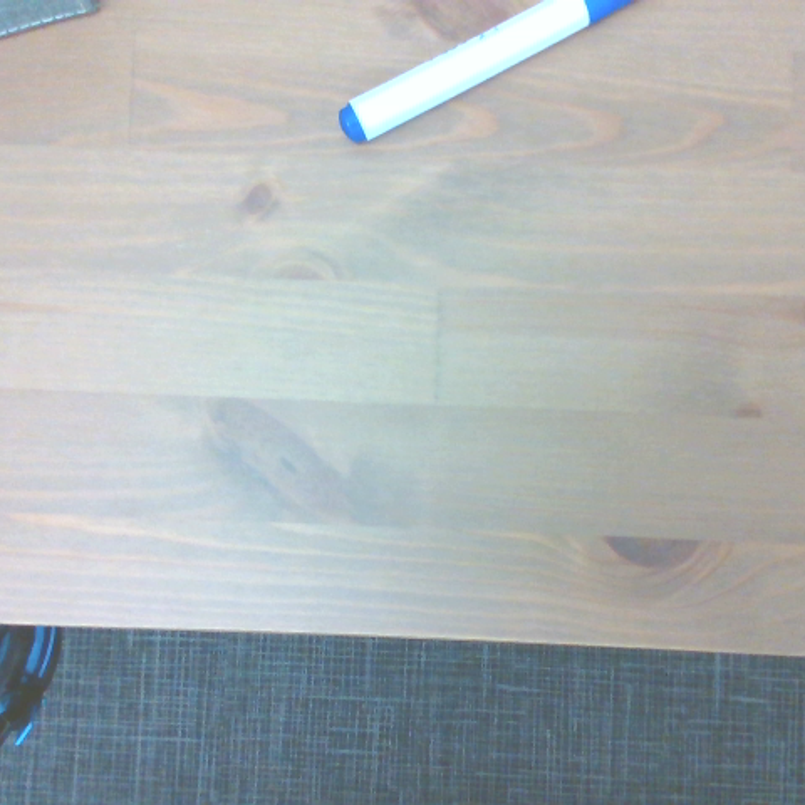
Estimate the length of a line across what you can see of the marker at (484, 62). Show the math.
Actual span ~ 1.6 cm
Edge pixels: (472, 38), (492, 76)
Span in the image = sqrt((492 - 472)**2 + (76 - 38)**2) = 43 px
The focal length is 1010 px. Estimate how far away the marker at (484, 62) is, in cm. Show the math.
Distance from the camera = focal length * actual span / span in the image = 1010 * 1.6 / 43 = 37.6 cm
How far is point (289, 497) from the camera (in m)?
0.384
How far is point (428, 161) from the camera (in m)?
0.392
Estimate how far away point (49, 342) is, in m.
0.386
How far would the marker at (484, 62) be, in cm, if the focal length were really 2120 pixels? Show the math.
Distance from the camera = focal length * actual span / span in the image = 2120 * 1.6 / 43 = 78.9 cm
